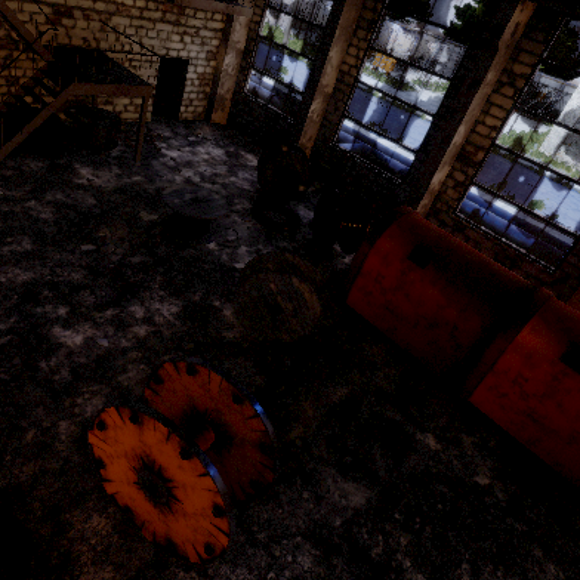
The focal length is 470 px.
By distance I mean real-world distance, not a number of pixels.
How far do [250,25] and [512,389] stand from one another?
14.2 meters

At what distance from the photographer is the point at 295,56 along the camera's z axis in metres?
37.2

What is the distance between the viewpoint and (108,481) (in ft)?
18.1

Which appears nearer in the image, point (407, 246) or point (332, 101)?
point (407, 246)

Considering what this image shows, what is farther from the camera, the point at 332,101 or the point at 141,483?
the point at 332,101

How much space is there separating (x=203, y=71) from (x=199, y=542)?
1548 centimetres

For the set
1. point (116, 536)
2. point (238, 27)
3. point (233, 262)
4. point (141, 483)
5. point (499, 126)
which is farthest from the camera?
point (238, 27)

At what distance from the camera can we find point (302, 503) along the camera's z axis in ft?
21.6

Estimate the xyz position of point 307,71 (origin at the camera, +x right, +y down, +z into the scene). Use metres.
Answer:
(1.17, -16.20, 34.02)

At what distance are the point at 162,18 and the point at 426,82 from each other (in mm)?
35953

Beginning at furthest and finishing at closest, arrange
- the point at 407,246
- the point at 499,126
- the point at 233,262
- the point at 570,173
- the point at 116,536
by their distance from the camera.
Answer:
the point at 570,173 → the point at 499,126 → the point at 233,262 → the point at 407,246 → the point at 116,536

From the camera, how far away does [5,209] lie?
9.47m

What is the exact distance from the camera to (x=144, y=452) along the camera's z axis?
4.92 m

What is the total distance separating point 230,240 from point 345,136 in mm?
9405

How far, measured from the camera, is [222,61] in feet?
53.2

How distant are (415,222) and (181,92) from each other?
10780mm

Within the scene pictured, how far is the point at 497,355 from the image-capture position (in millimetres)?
8575

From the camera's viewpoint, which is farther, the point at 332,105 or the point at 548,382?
the point at 332,105

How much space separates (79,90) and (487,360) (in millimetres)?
10447

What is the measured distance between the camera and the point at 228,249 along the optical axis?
10.9m

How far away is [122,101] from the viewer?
48.2 feet

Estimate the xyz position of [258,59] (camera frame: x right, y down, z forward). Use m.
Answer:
(-2.33, -16.43, 32.42)

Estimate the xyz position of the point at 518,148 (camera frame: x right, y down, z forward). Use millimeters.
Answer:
(14773, -9344, 31548)
